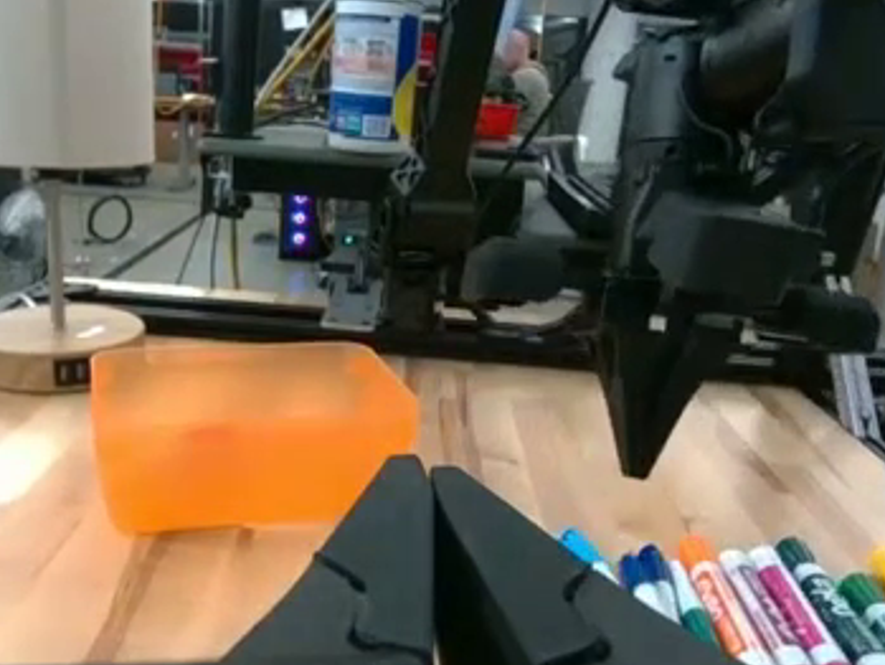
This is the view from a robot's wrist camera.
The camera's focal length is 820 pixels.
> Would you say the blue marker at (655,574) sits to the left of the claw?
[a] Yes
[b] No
b
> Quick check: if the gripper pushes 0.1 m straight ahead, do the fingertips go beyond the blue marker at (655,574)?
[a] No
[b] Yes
a
